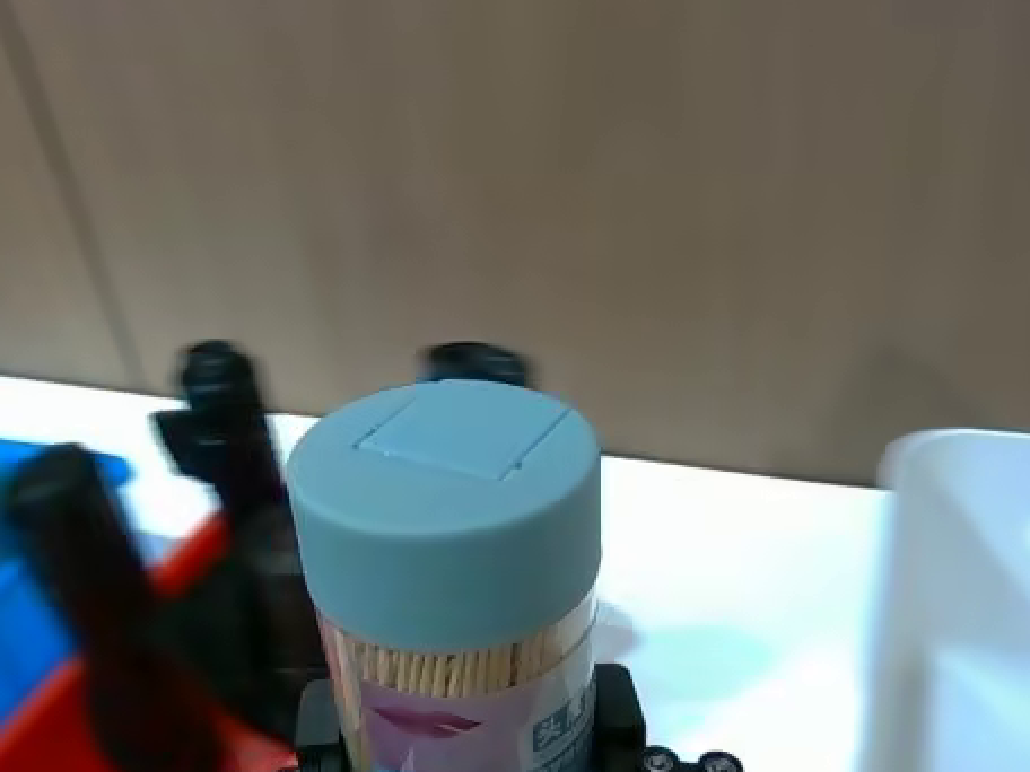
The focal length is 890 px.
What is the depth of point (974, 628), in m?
0.39
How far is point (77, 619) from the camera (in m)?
0.33
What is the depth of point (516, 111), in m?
0.47
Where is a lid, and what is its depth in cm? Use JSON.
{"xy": [443, 495], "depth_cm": 11.4}
